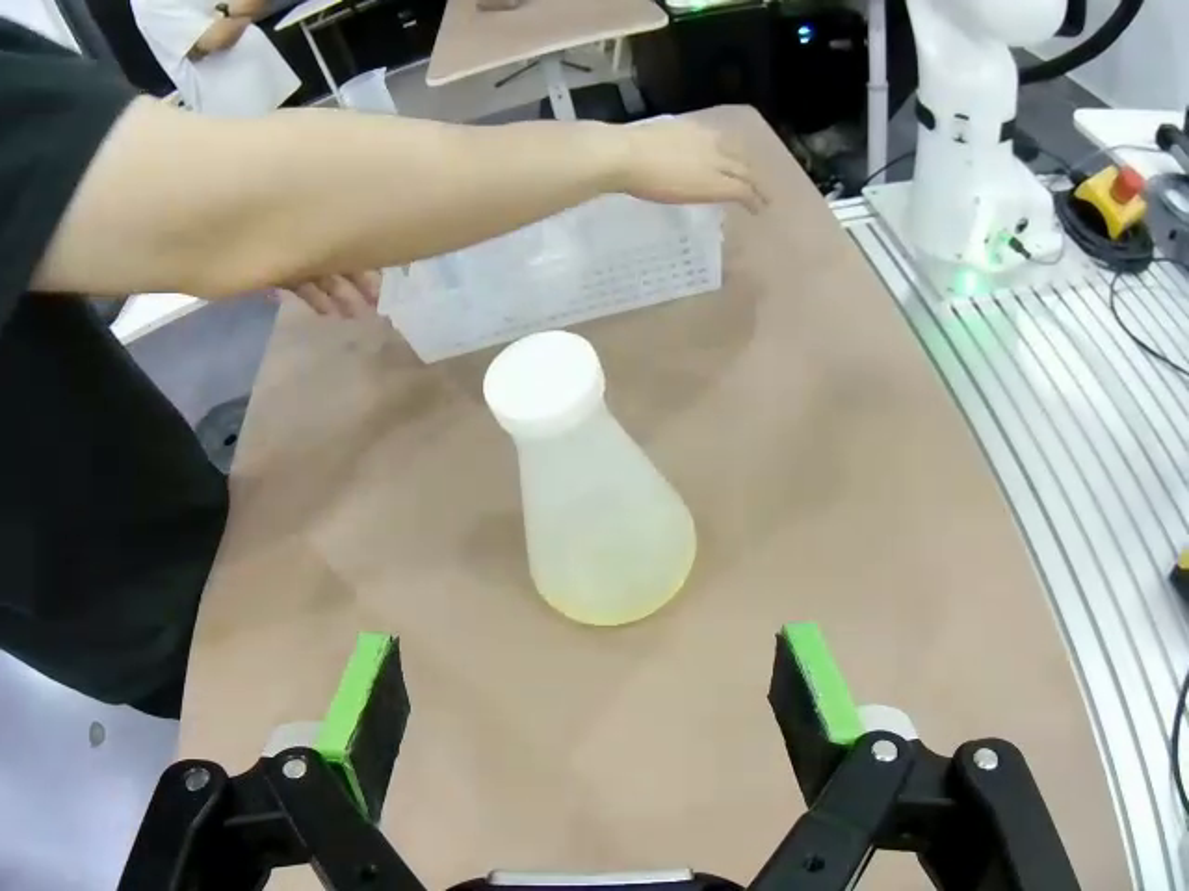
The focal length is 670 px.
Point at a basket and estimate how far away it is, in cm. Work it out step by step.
Position in the image: (614, 255)
Endpoints: (384, 313), (721, 228)
Size in the image = √((721 − 384)² + (313 − 228)²) = 348 px
Real size ≈ 27.6 cm
Distance from the camera = focal length × real size / size in the image = 670 × 27.6 / 348 = 53.1 cm
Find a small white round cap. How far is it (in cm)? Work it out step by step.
Position in the image: (543, 385)
Endpoints: (486, 403), (599, 365)
Size in the image = √((599 − 486)² + (403 − 365)²) = 119 px
Real size ≈ 5.0 cm
Distance from the camera = focal length × real size / size in the image = 670 × 5.0 / 119 = 28.2 cm
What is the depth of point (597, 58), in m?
2.563
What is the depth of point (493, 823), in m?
0.329
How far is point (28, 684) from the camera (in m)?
1.599
